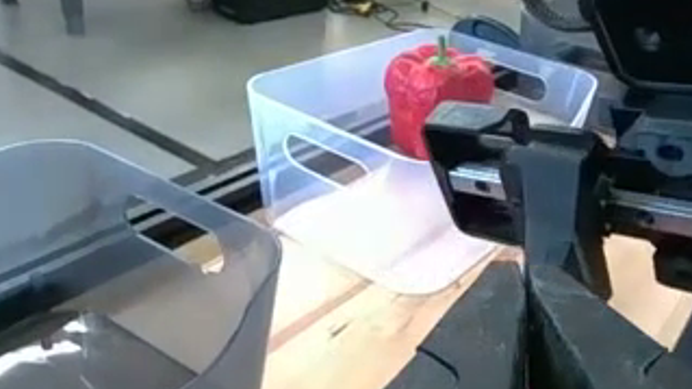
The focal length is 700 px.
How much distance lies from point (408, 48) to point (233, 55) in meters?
2.973

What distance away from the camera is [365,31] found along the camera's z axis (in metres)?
3.784

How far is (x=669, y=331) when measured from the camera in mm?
342

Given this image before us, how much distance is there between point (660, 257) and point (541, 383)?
0.471ft

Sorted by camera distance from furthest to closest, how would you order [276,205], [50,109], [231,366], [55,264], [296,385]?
[50,109] → [276,205] → [55,264] → [296,385] → [231,366]

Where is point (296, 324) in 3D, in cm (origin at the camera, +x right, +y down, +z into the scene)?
(-2.2, 6.1, 33.8)

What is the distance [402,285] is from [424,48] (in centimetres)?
18.9

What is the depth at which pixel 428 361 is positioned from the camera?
71mm

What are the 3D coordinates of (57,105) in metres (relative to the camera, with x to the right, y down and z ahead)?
(-1.031, -0.326, 2.748)

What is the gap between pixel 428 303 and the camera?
0.356m

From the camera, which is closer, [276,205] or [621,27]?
[621,27]

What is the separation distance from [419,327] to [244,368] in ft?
0.368

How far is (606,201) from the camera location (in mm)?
205

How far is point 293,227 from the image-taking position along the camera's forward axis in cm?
38.0

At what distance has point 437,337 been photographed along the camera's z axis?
3.01 inches

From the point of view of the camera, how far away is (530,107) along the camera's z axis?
476 millimetres

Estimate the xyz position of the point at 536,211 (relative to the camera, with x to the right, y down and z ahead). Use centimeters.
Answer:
(5.5, 0.5, 19.7)

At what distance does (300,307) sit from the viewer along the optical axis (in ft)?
1.147

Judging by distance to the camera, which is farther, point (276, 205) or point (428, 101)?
point (428, 101)

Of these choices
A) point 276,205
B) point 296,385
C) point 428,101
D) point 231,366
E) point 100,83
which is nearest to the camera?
point 231,366

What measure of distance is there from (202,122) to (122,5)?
5.082 ft

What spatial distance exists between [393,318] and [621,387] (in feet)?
0.936

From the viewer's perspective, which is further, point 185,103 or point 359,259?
point 185,103
